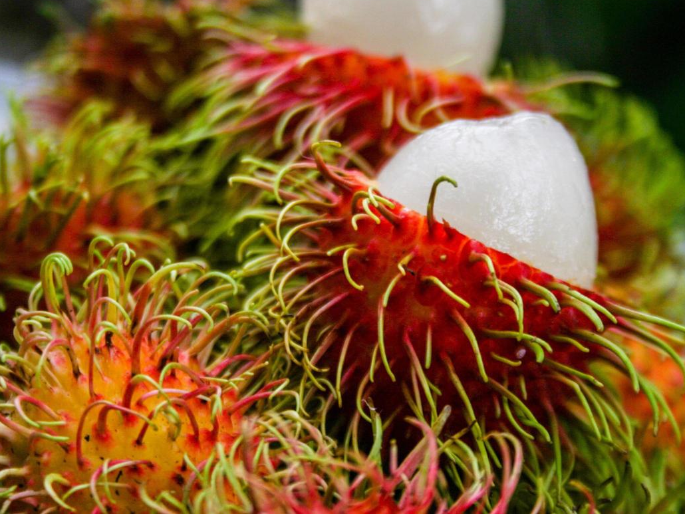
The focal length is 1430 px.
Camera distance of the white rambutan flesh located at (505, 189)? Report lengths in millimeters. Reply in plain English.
203 mm.
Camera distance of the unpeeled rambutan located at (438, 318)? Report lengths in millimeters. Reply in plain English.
197 mm.
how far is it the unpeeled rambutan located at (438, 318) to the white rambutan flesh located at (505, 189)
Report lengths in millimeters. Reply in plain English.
~21 mm
